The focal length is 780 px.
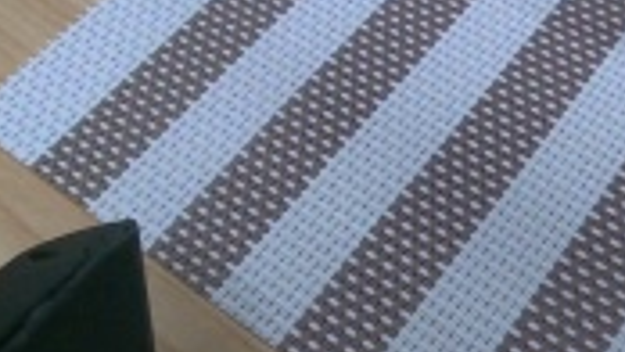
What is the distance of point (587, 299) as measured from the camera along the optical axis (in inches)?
3.80

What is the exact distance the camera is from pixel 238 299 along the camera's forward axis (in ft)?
0.344

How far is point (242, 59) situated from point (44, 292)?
61 mm

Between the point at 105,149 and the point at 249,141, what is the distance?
0.068ft

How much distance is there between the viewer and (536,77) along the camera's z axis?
0.373 ft

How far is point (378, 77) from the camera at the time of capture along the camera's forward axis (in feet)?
0.387

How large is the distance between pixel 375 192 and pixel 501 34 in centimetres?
3.3

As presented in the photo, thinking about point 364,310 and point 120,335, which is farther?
point 364,310

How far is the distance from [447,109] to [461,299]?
0.097 feet

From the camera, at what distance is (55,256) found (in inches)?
3.06

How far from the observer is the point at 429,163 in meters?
0.110

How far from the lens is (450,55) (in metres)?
0.118

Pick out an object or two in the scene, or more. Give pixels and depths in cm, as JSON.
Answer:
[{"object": "brown-and-white striped woven placemat", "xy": [558, 120], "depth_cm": 11.0}]

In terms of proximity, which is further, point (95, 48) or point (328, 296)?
point (95, 48)

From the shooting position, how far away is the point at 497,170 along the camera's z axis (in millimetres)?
107

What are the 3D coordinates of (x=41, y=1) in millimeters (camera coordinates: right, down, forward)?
(-42, -28, 135)

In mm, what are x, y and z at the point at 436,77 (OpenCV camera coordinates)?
(19, -15, 117)

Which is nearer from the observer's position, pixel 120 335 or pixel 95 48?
pixel 120 335
